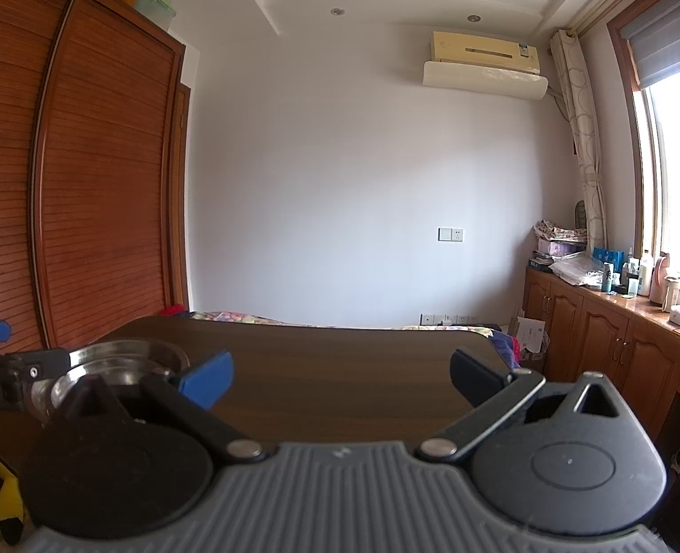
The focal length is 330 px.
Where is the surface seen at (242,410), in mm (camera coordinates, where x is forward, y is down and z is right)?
(309, 136, -99)

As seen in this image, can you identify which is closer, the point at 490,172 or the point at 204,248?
the point at 490,172

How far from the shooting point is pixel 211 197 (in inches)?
87.85

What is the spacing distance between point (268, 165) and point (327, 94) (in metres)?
0.628

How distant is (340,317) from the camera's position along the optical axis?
7.331 ft

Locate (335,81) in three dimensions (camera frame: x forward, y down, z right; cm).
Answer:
(197.4, -132.1, -3.3)

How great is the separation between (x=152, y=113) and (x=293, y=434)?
54.90 inches

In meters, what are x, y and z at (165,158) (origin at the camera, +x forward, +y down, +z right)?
(1.245, -0.516, -0.762)

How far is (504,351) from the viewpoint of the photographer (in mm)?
1208

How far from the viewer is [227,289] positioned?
232.7 centimetres

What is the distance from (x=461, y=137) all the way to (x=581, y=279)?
1.165m

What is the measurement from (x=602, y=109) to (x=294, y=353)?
2.154 meters

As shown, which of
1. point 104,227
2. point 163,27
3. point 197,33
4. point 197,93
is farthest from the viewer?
point 197,93

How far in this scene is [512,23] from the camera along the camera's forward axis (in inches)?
60.77

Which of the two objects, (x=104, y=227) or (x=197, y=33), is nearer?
(x=104, y=227)

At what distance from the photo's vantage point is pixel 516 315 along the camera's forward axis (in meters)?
1.999

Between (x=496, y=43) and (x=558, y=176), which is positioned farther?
(x=558, y=176)

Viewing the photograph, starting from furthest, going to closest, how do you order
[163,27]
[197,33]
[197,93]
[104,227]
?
[197,93] → [197,33] → [163,27] → [104,227]

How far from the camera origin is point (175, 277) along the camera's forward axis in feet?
4.531

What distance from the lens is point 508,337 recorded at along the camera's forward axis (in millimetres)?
1300

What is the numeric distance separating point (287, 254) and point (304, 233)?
184 millimetres

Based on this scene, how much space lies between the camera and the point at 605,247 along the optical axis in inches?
57.39

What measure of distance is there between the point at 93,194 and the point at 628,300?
83.69 inches
